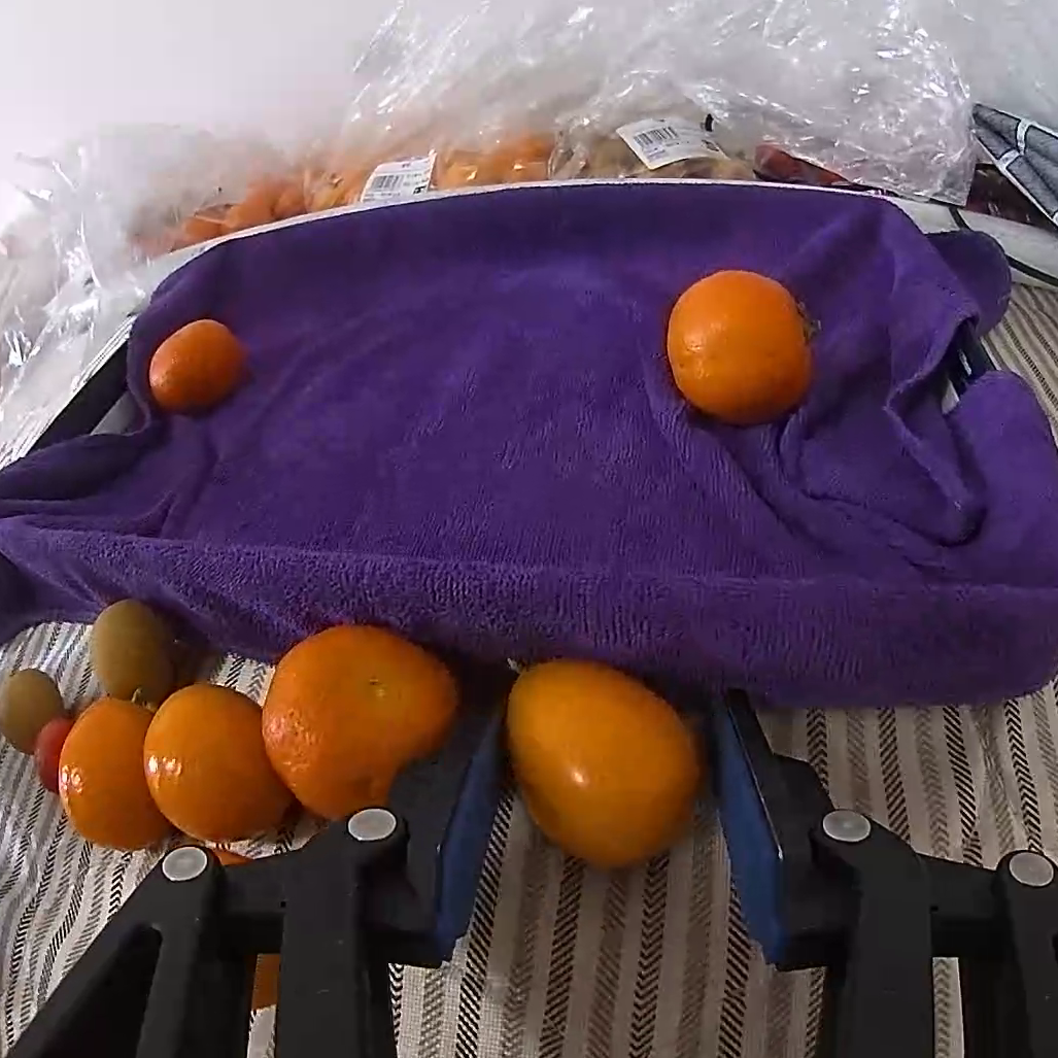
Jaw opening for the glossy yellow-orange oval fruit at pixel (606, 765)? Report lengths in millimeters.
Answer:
approximately 31 millimeters
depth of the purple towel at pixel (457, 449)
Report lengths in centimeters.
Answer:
approximately 18.1 centimeters
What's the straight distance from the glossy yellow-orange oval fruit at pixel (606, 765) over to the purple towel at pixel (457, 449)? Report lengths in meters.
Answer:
approximately 0.114 meters
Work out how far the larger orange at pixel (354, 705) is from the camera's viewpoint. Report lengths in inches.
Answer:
approximately 4.0 inches
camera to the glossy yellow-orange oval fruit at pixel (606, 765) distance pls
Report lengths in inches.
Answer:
approximately 3.8 inches
